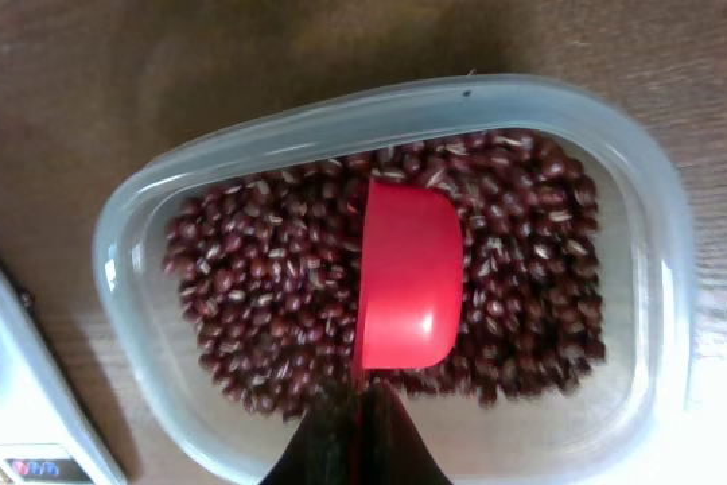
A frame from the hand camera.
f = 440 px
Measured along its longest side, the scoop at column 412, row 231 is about 52 millimeters.
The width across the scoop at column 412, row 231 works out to 28 millimeters.
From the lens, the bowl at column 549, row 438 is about 204 millimeters away.
